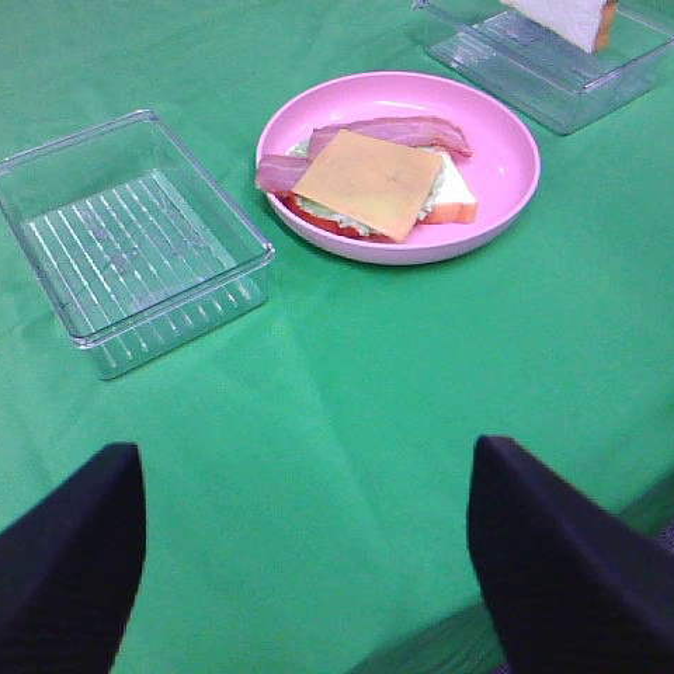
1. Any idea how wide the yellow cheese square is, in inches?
3.3
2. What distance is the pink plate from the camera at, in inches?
21.2
